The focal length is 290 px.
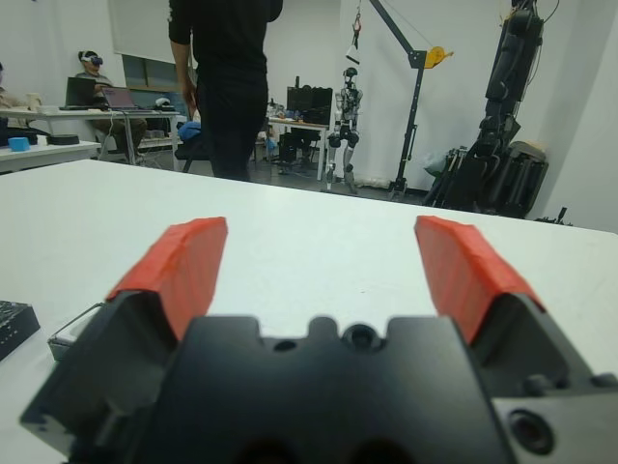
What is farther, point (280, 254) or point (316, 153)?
point (316, 153)

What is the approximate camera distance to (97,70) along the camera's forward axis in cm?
305.6

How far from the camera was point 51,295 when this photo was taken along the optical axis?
28.4cm

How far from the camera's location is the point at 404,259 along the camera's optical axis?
1.381 ft

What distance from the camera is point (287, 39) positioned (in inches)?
126.71

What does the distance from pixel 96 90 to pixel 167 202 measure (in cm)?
303.4

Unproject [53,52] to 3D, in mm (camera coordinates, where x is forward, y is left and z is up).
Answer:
(2705, 2592, 1936)

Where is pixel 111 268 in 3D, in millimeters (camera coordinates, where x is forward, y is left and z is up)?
(335, 241, -21)

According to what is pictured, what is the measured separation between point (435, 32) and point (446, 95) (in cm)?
54.3

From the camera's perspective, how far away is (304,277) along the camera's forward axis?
0.35 metres

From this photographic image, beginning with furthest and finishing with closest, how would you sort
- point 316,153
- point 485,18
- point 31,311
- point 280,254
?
point 316,153 > point 485,18 > point 280,254 > point 31,311

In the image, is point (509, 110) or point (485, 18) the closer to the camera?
point (509, 110)

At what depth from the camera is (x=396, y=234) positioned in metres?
0.50

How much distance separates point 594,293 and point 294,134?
334.7cm

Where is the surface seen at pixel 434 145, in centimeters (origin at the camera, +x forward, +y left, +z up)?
(295.1, -118.6, 107.6)

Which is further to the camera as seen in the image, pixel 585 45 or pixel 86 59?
pixel 86 59

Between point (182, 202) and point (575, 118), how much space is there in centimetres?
250.2

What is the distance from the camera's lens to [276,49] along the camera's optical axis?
329.2 cm

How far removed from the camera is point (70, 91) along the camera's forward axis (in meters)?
2.49

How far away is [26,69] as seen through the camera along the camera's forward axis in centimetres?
253.2

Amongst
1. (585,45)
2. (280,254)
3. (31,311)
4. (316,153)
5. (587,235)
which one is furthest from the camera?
(316,153)

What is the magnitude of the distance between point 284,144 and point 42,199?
10.296 feet

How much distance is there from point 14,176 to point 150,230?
0.48m
